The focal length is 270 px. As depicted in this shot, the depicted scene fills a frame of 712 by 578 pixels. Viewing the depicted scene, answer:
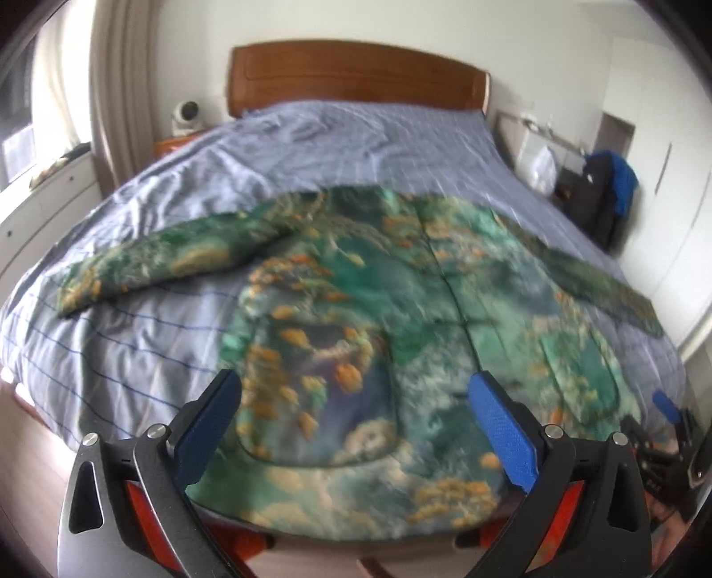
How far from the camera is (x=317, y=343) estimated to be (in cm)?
25.1

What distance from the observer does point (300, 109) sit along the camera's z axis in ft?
4.09

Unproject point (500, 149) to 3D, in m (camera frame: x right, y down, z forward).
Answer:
(1.028, -0.983, 1.484)

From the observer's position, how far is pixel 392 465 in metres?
0.18

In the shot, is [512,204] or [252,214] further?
[512,204]

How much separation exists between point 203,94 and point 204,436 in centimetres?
234.9

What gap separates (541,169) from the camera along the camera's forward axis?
1.27 m

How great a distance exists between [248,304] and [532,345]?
0.33 meters

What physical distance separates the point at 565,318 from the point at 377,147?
946mm

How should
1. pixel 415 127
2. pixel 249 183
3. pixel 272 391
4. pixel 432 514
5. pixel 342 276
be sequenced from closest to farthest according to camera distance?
pixel 432 514, pixel 272 391, pixel 342 276, pixel 249 183, pixel 415 127

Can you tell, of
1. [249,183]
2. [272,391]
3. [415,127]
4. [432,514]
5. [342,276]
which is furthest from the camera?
[415,127]

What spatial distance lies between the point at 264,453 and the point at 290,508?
1.92 inches

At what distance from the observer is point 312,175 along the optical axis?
2.170 feet

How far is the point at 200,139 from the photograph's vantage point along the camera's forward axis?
3.286 ft

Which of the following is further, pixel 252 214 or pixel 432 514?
pixel 252 214

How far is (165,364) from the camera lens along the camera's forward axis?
0.24 m

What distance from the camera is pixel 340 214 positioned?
434 millimetres

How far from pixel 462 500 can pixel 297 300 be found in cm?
24.9

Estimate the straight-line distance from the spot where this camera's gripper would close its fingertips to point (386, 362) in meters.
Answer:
0.12

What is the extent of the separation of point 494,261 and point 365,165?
0.55 meters

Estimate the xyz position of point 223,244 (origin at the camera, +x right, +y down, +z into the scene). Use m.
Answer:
(-0.170, -0.064, 0.330)

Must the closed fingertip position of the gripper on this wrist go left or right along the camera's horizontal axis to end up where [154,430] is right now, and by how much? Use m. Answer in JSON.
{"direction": "left", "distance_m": 0.061}

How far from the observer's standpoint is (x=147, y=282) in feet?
0.96

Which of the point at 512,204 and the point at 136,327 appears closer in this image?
the point at 136,327

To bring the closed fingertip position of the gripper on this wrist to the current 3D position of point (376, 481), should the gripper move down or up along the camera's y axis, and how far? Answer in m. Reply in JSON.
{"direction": "down", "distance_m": 0.108}

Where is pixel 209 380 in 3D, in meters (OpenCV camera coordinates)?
(-0.142, 0.088, 0.237)

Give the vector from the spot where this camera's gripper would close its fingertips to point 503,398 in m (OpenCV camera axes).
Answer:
(0.054, 0.003, -0.049)
